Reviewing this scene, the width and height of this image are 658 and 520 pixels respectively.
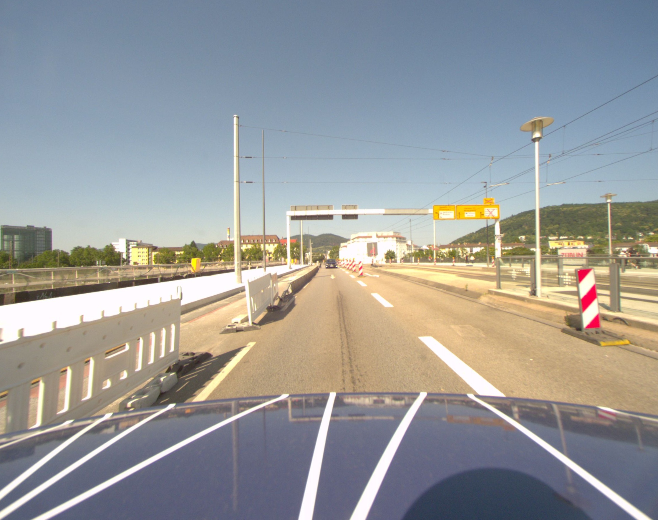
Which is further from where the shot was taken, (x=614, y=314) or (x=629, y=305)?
(x=629, y=305)

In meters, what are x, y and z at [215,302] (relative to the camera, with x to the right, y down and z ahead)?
(-4.54, 1.69, 10.85)

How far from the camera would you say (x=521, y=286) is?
1149cm

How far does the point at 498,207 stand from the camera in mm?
35827

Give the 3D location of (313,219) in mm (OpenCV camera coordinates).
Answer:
(-2061, -5508, 36757)

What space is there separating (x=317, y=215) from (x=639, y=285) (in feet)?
98.7

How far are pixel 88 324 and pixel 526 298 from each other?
11418mm

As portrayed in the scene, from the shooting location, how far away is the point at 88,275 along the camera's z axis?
1193 centimetres

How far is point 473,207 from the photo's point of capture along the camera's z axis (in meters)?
35.9

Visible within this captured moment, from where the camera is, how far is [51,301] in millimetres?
10386

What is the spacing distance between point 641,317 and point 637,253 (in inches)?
1042

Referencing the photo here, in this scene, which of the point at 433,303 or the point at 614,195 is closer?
the point at 433,303

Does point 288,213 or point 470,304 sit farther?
point 288,213

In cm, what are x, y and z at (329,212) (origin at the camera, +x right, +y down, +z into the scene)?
(7, -634, 3593)

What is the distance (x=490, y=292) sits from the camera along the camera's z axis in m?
9.88

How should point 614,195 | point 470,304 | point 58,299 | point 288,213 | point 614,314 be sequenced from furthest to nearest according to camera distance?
point 288,213 → point 614,195 → point 58,299 → point 470,304 → point 614,314

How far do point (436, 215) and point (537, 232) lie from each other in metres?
31.2

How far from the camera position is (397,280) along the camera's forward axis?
676 inches

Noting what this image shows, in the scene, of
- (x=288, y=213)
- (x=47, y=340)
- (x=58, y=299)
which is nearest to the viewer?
(x=47, y=340)

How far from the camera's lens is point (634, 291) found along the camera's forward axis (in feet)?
29.6

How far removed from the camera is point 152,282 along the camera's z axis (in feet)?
52.9

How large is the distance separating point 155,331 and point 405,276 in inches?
657

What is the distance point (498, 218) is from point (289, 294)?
117ft
